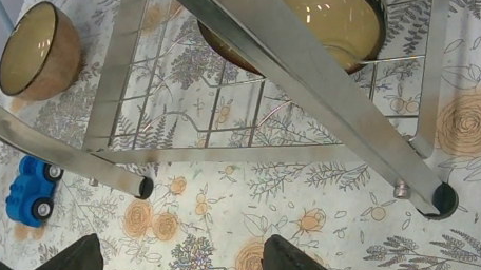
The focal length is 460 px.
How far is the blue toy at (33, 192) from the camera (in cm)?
54.6
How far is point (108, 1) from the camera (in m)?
0.605
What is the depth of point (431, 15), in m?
0.259
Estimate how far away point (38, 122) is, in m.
0.639
